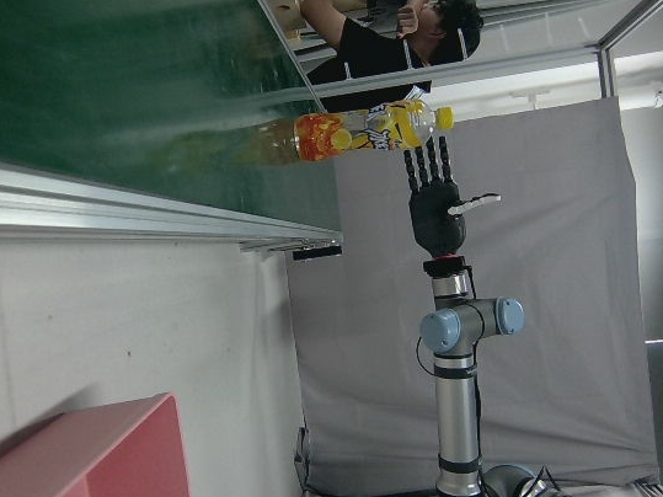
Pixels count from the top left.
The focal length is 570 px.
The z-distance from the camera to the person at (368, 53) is 167.6 cm.
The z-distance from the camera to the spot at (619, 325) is 152.8 cm.
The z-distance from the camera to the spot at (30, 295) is 49.6 cm.
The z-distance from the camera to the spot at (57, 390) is 51.9 cm.
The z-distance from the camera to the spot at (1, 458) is 42.8 cm.
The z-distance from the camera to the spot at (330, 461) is 162.4 cm.
